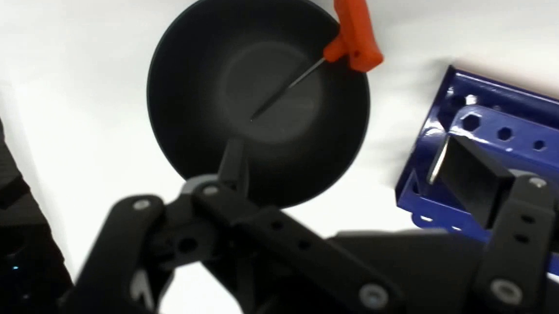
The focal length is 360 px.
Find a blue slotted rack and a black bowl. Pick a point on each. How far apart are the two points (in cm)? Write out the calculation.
Blue slotted rack: pixel (550, 137), depth: about 27.7 cm
Black bowl: pixel (233, 76), depth: about 35.7 cm
Difference across the image: about 26.6 cm
Depth difference = 35.7 - 27.7 = 8.0 cm
Total distance = sqrt(difference across the image^2 + depth difference^2) = sqrt(26.6^2 + 8.0^2) = 27.8 cm
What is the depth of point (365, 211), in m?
0.362
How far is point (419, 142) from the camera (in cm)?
32.1
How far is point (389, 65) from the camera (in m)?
0.323
